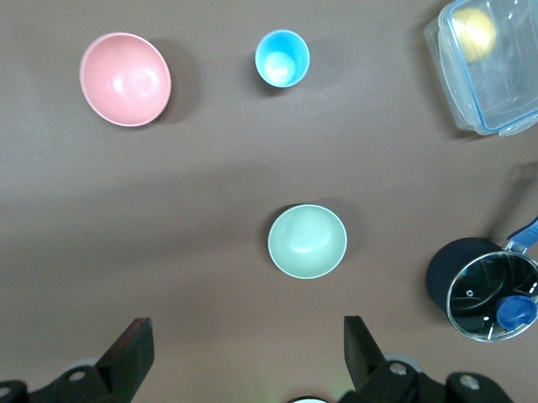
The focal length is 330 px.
the green bowl seen at (x=307, y=243) along-axis distance ahead of gripper - 43.7 centimetres
the green bowl seen at (x=307, y=243) left/right of gripper - right
